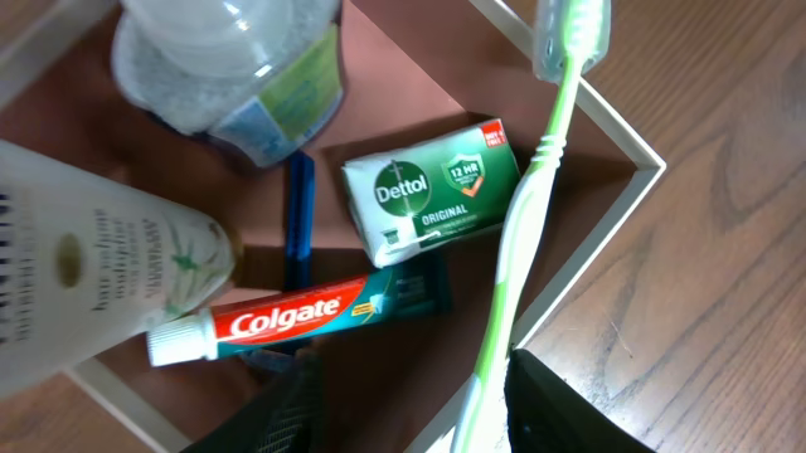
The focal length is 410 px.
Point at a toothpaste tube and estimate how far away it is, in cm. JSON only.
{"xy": [398, 293], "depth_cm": 20.8}
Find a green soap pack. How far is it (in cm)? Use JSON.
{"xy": [430, 189], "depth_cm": 20.4}
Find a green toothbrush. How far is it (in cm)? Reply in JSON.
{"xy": [572, 33], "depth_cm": 12.9}
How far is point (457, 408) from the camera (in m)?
0.152
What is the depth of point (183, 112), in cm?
12.7
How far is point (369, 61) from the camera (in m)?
0.232
